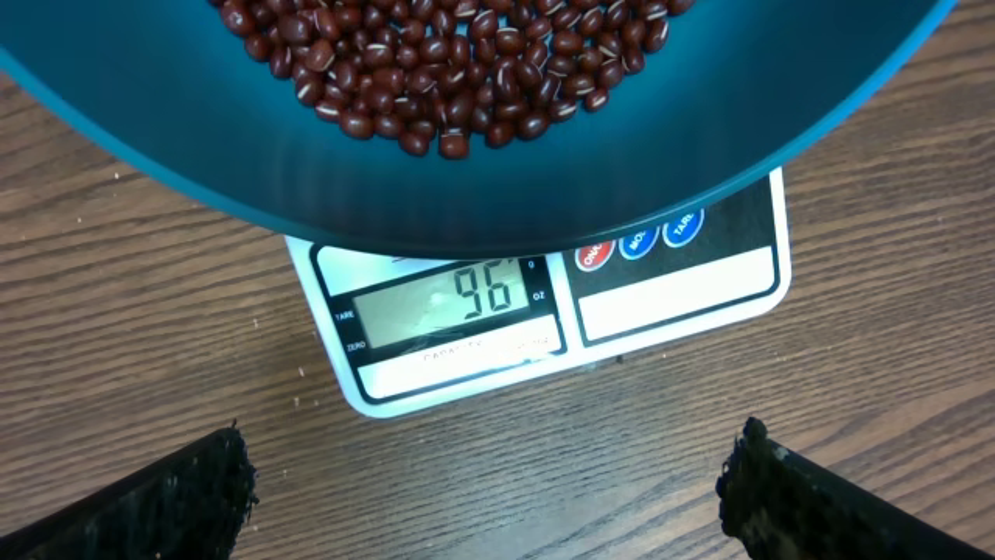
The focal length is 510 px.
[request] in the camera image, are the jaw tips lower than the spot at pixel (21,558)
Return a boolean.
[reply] False.
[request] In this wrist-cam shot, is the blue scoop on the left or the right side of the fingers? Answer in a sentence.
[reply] I'd say right.
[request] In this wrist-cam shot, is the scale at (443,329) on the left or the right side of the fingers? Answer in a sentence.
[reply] I'd say left.
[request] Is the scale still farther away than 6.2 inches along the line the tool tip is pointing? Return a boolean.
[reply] false
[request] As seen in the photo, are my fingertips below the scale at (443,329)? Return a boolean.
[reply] True.
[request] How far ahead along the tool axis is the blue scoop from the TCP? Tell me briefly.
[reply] Roughly 1.2 inches.
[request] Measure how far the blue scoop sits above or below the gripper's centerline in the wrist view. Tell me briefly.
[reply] Should be 2.6 inches up.
